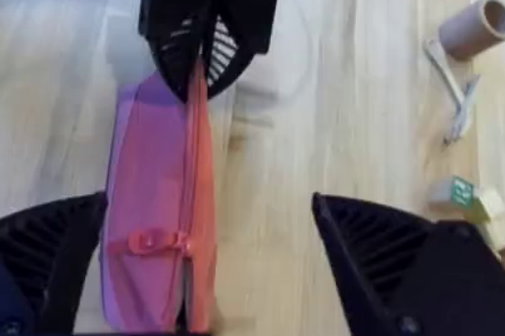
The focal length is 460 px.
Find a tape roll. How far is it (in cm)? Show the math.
Location: (480, 26)
Edge pixels: (467, 8), (487, 47)
Apparent size = sqrt((487 - 467)^2 + (47 - 8)^2) = 44 px
Physical size ≈ 5.3 cm
Depth = focal length * physical size / apparent size = 460 * 5.3 / 44 = 55.4 cm
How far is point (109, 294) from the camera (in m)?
0.342
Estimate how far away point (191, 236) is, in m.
0.314
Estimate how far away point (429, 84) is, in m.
0.553
